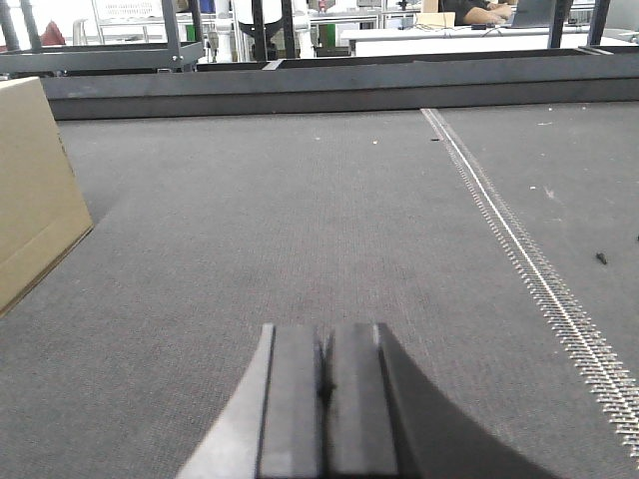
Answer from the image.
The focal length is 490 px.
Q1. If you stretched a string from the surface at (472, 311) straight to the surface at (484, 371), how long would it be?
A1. Straight line: 6 cm.

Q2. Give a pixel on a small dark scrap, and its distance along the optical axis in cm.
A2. (600, 256), 42 cm

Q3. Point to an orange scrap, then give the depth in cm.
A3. I don't see any orange scrap in this image.

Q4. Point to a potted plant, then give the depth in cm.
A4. I can't spot any potted plant.

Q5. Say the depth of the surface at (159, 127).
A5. The depth is 89 cm.

